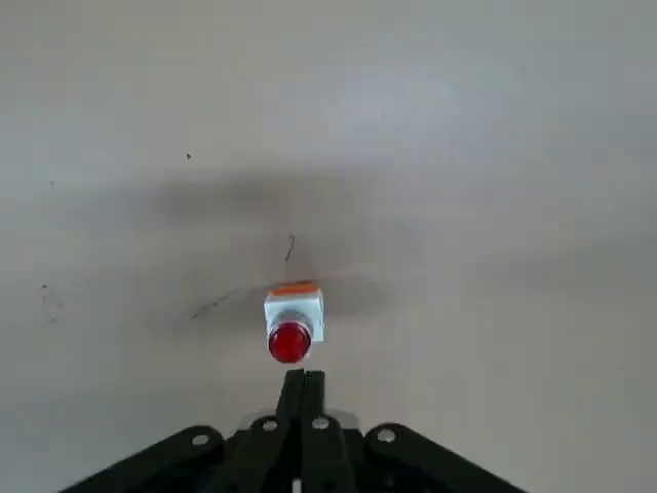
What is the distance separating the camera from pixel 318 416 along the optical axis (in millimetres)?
112

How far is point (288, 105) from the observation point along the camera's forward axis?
0.27 meters

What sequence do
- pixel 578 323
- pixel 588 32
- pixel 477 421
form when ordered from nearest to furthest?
pixel 588 32
pixel 578 323
pixel 477 421

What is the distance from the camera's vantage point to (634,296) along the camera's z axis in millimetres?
300

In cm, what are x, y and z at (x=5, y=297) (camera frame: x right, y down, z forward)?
(-25.2, 3.8, 30.6)

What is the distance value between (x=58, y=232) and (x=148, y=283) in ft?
0.25

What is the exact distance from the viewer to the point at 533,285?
11.78 inches

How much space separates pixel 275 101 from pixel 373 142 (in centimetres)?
7.2

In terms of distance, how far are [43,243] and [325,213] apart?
213 mm

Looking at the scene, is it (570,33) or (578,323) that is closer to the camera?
(570,33)

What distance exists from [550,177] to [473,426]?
0.21m

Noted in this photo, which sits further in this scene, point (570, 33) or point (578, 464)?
point (578, 464)

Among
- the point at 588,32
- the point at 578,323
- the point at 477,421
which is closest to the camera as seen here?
the point at 588,32

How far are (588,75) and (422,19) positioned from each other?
0.12 metres

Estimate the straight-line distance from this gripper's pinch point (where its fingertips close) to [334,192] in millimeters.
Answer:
160

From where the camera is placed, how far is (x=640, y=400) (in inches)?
12.67

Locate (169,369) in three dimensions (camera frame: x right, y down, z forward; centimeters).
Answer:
(-12.9, 9.8, 32.0)

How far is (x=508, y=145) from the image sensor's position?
274mm

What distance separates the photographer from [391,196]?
284mm

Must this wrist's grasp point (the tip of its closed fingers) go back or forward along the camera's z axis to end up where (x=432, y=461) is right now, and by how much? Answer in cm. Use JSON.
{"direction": "back", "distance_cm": 6.5}

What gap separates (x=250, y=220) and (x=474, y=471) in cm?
23.2

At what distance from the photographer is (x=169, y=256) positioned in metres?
0.30

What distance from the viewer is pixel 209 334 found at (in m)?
0.31

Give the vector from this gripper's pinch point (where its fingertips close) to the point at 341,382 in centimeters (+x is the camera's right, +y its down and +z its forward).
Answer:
(1.8, 5.4, 16.6)

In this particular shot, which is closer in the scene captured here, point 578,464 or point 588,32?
point 588,32

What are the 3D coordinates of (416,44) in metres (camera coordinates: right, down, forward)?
(0.057, -0.134, 0.260)

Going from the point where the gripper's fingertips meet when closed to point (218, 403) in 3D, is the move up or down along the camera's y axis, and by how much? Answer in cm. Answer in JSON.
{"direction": "down", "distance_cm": 7.3}
